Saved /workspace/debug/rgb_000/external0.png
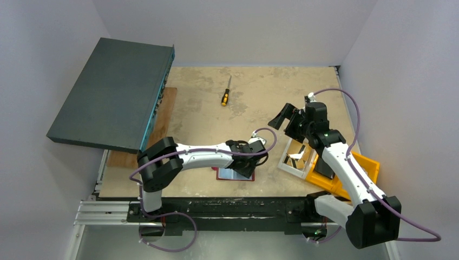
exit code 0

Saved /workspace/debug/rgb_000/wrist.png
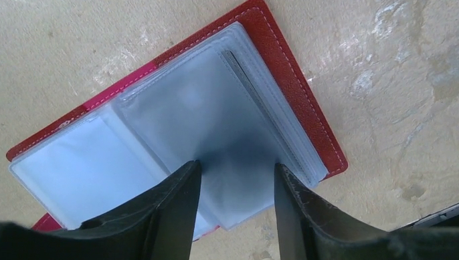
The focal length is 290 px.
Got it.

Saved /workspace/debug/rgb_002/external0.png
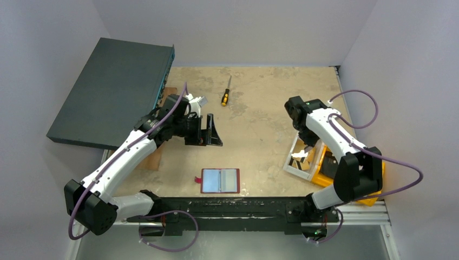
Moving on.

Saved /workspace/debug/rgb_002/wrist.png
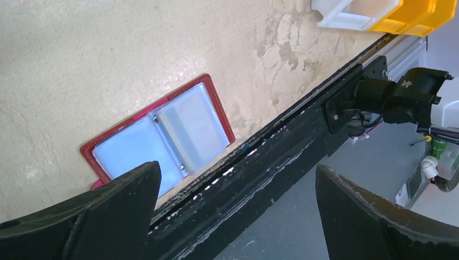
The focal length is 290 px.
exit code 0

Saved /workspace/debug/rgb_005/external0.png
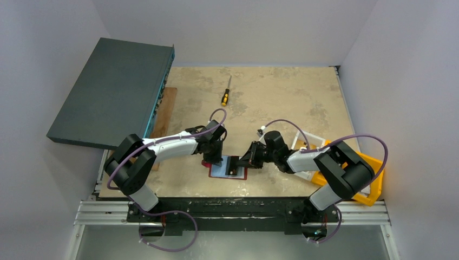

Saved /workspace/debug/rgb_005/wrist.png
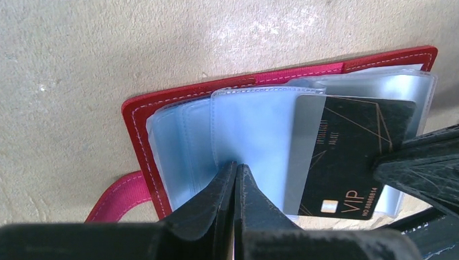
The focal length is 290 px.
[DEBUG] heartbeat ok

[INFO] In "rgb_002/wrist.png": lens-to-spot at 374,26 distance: 0.458 m
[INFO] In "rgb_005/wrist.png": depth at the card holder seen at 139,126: 0.128 m
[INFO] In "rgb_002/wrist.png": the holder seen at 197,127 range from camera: 0.349 m
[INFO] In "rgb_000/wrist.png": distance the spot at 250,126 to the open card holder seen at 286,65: 0.034 m
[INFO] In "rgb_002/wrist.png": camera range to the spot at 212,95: 0.356 m
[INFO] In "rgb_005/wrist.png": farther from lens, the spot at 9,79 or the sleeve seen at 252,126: the sleeve seen at 252,126
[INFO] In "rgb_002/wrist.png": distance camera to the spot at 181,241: 0.392 m
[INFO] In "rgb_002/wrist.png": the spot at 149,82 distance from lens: 0.311 m
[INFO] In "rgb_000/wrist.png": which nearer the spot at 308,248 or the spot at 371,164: the spot at 308,248
